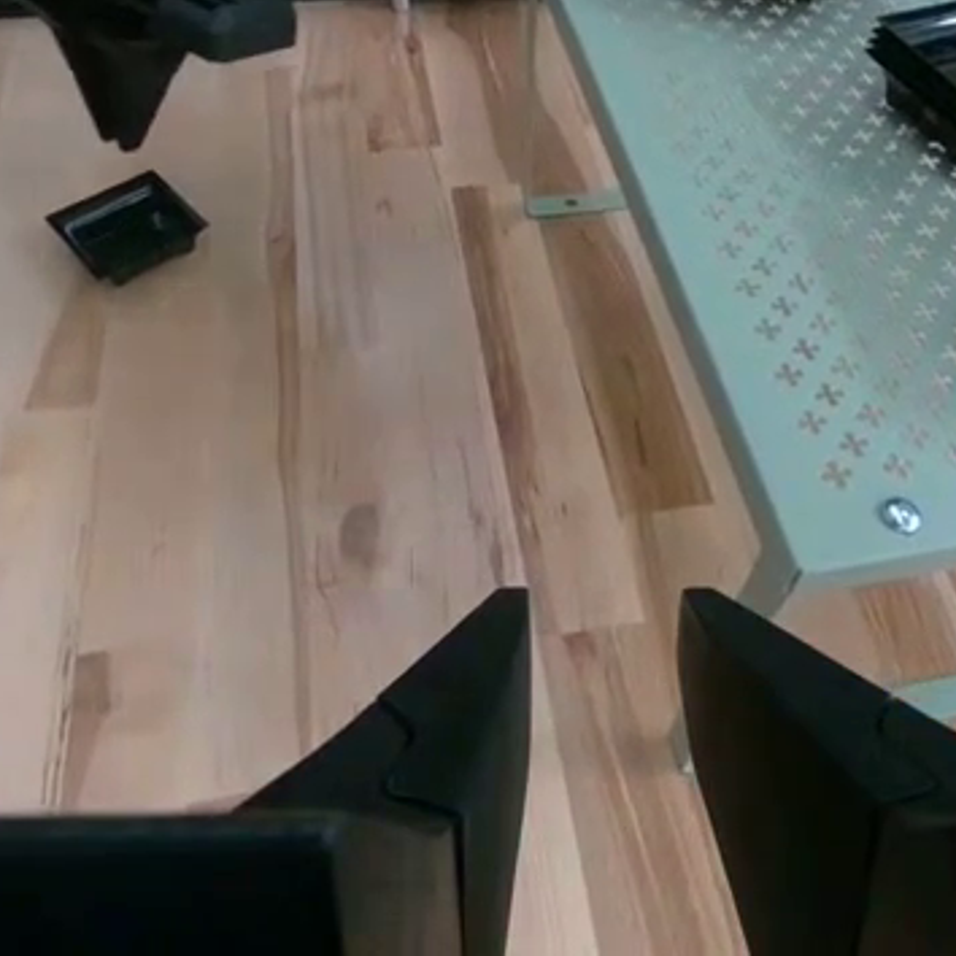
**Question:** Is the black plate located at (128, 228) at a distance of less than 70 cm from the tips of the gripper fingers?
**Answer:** yes

